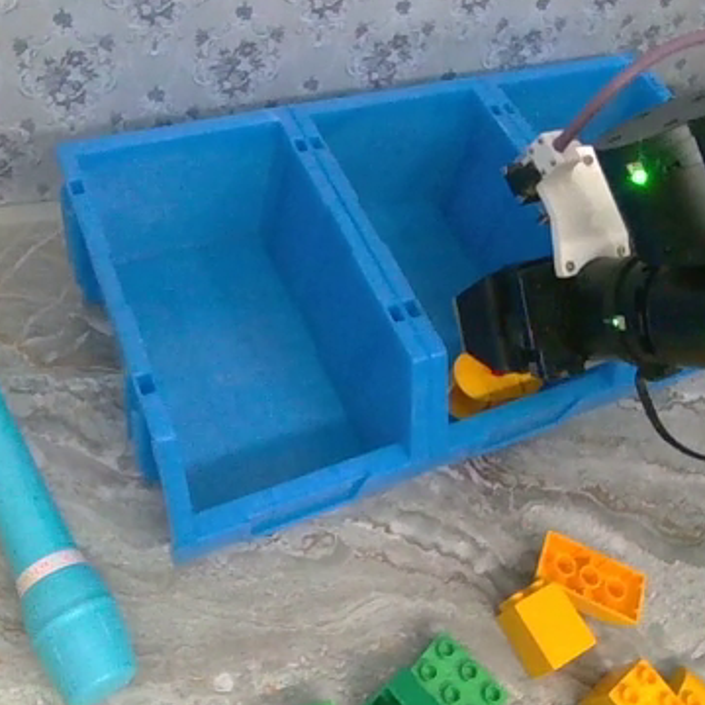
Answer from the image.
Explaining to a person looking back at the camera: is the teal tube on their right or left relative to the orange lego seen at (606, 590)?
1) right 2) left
1
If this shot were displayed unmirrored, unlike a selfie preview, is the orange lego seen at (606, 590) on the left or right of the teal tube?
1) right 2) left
1
